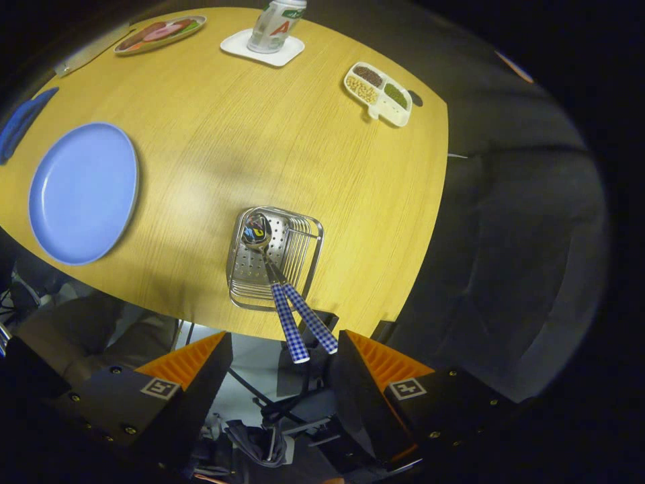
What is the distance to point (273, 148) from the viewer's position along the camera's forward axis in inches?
10.69

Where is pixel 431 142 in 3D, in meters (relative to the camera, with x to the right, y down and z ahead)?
(0.257, -0.258, 0.412)

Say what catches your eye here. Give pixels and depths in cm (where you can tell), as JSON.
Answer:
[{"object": "chrome wire cutlery holder", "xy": [277, 256]}, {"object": "fork", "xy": [318, 326]}, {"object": "plain blue ceramic plate", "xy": [83, 191]}, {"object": "steel spoon", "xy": [258, 232], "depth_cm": 27.6}, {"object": "round wooden table", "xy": [230, 141], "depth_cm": 24.4}]

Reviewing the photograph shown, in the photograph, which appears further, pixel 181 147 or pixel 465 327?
pixel 465 327

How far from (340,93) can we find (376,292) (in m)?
0.41

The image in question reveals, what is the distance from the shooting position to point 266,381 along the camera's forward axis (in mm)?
967

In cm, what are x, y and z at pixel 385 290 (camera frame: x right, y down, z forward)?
(11.9, 10.1, 38.9)

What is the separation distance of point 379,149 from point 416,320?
45.5 cm

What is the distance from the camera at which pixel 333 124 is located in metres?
0.30

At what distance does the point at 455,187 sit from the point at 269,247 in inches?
23.08

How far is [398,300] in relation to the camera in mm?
409

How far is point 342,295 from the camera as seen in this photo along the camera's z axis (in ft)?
1.14

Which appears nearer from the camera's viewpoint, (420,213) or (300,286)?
(300,286)

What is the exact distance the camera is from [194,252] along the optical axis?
24.4cm

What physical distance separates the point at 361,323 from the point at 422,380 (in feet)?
1.06

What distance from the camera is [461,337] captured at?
475mm

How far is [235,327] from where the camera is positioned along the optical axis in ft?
0.91

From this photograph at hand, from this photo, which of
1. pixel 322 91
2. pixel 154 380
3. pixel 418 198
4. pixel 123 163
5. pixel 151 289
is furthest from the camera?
pixel 418 198
